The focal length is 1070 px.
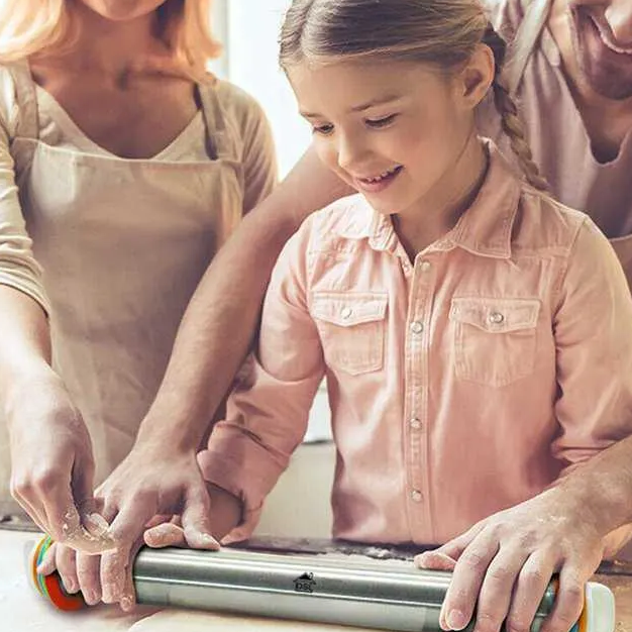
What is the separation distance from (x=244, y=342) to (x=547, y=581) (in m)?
0.40

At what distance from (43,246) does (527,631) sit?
24.8 inches

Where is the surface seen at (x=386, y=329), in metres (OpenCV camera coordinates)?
(0.06, 0.01, 0.91)

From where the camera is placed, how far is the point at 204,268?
3.71 feet

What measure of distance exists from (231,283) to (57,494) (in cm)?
28

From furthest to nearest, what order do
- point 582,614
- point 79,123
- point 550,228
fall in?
point 79,123 > point 550,228 > point 582,614

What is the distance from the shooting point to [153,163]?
3.58 feet

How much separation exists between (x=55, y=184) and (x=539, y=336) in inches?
20.3

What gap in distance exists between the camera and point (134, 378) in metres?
1.12

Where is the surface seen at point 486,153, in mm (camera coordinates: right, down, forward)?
(144, -137, 896)

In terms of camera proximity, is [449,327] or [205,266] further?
[205,266]

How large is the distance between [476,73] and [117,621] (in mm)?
501

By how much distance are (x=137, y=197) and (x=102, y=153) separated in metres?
0.06

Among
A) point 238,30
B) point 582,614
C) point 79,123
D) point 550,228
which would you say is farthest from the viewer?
point 238,30

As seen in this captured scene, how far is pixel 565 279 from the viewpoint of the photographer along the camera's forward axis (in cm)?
86

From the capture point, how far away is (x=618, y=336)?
0.86 m

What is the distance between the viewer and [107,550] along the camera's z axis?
2.65 feet

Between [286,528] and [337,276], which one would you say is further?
[286,528]

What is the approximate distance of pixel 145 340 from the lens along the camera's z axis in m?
1.12

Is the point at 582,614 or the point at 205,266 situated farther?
the point at 205,266

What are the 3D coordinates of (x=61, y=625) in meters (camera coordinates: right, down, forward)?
(-0.19, 0.23, 0.80)

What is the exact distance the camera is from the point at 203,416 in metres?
1.00

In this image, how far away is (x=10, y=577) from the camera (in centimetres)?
90
